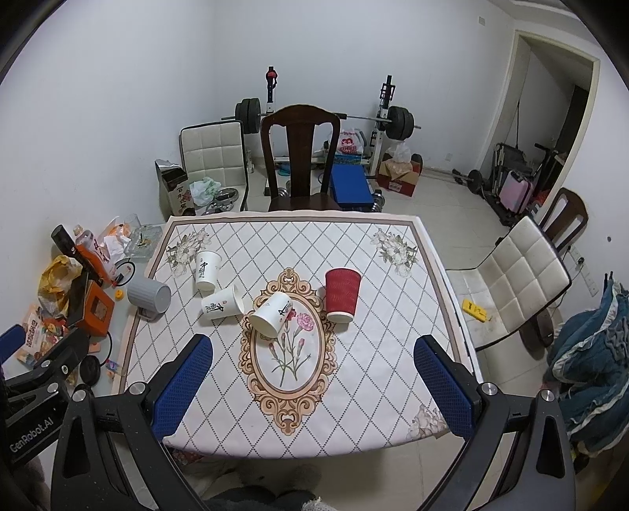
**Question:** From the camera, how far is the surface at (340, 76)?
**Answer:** 1.64 m

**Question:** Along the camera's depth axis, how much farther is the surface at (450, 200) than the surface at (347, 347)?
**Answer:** 1.67 m

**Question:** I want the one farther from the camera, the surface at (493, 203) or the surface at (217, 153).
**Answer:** The surface at (493, 203)

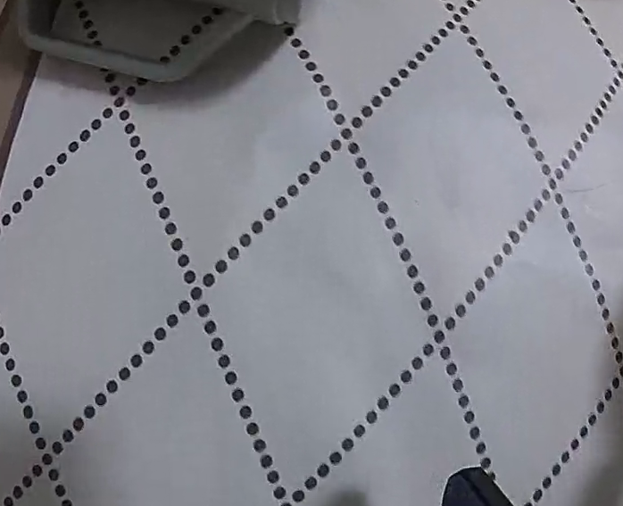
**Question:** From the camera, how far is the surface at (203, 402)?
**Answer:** 0.14 m

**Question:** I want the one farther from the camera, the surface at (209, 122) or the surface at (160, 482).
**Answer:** The surface at (209, 122)

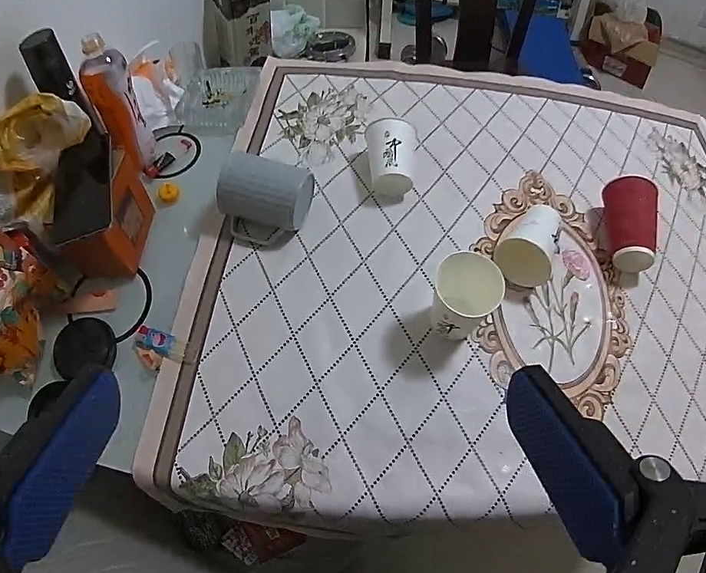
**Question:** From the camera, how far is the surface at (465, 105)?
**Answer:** 0.71 m

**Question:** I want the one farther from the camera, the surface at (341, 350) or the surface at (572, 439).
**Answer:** The surface at (341, 350)

